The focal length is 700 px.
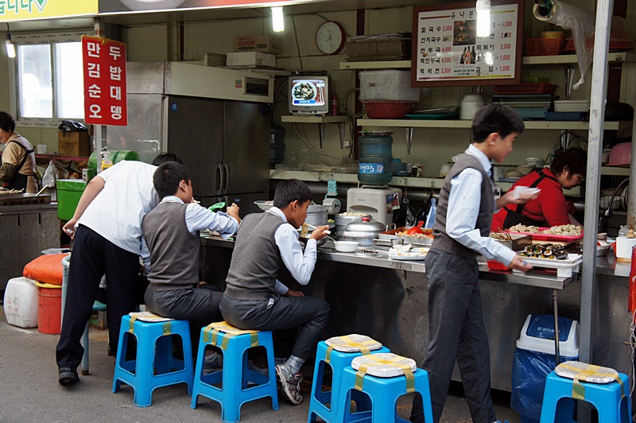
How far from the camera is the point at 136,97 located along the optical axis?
6.89 m

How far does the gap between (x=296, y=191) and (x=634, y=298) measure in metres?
1.93

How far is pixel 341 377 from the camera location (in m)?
3.62

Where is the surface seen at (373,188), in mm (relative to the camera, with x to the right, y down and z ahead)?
(549, -233, 6930)

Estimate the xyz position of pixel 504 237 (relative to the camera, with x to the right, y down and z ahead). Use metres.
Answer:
(1.07, 0.15, 3.99)

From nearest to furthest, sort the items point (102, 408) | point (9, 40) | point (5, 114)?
point (102, 408) → point (5, 114) → point (9, 40)

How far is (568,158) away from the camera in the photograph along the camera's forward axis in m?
5.00

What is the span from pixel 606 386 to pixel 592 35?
366cm

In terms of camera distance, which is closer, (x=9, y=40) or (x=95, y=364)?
(x=95, y=364)

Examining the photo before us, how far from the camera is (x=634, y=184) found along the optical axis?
4.64 meters

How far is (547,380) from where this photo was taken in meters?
3.35

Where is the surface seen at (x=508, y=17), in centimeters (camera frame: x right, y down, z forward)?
(171, -174, 628)

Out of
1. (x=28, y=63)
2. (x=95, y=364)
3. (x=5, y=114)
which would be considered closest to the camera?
(x=95, y=364)

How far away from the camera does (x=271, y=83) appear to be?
26.3 feet

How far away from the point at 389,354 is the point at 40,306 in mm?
3416

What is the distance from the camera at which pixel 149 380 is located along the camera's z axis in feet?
14.0

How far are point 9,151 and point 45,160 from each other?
2.40m

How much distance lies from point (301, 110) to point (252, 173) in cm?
97

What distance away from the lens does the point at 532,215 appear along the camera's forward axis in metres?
5.20

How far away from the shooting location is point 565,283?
11.8ft

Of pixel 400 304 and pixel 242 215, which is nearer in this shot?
pixel 400 304

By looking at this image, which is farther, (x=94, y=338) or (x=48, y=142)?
(x=48, y=142)

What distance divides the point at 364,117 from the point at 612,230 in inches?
116
